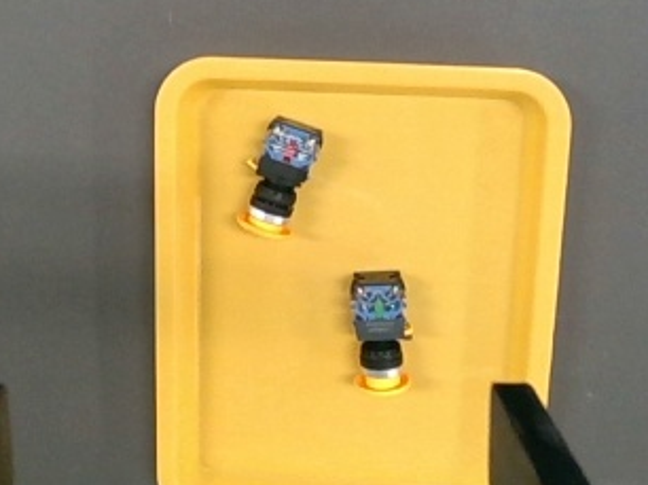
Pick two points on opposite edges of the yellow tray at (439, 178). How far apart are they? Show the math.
Real span: about 26.4 cm
Edge pixels: (157, 288), (553, 310)
Span in pixels = sqrt((553 - 157)^2 + (310 - 288)^2) = 397 px
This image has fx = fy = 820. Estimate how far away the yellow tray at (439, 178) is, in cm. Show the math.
Distance from the camera = focal length * real span / span in pixels = 820 * 26.4 / 397 = 54.5 cm
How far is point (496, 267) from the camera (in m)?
0.562
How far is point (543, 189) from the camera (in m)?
0.528
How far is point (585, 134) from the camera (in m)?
0.545
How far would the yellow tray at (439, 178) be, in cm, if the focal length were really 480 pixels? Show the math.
Distance from the camera = focal length * real span / span in pixels = 480 * 26.4 / 397 = 31.9 cm
